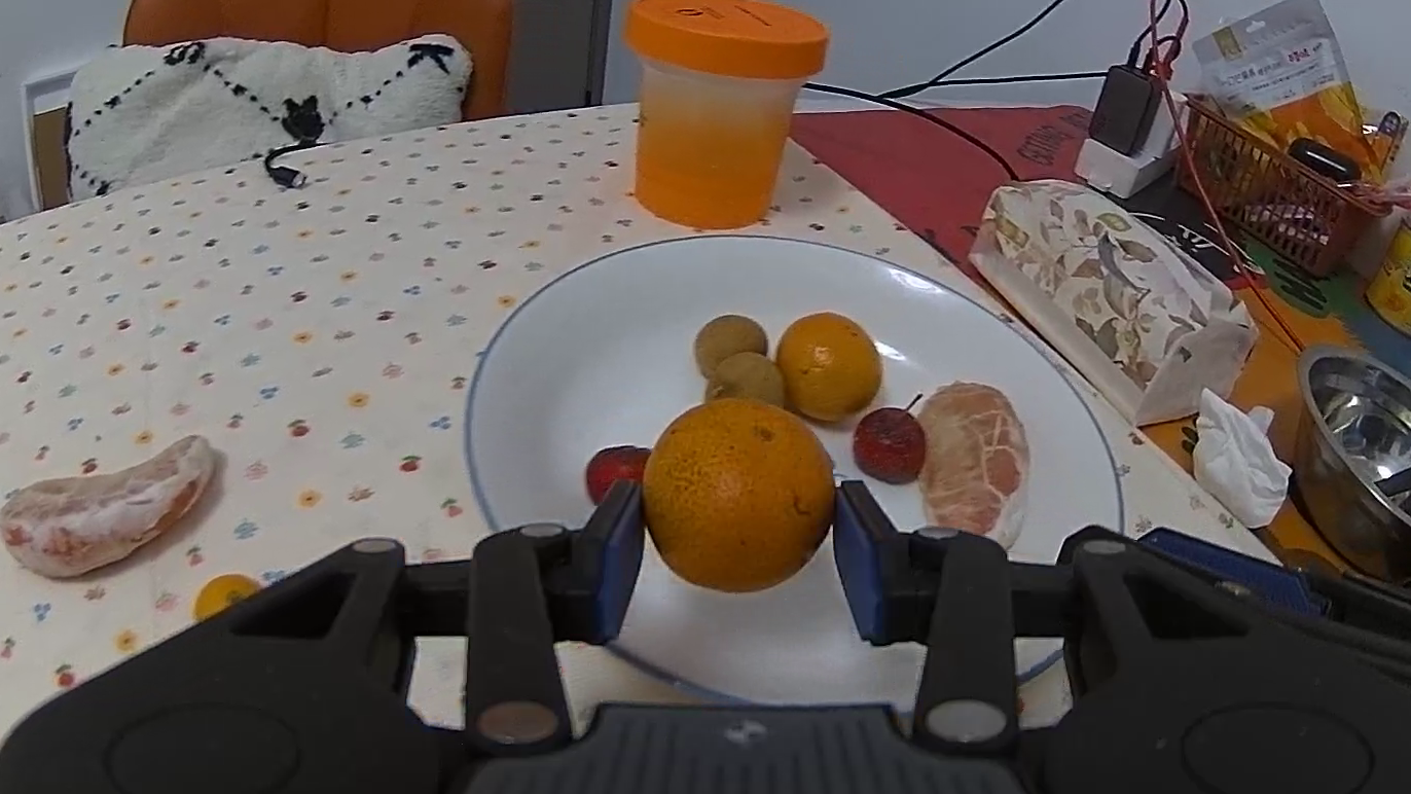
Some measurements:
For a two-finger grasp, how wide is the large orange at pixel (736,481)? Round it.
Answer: About 4 centimetres.
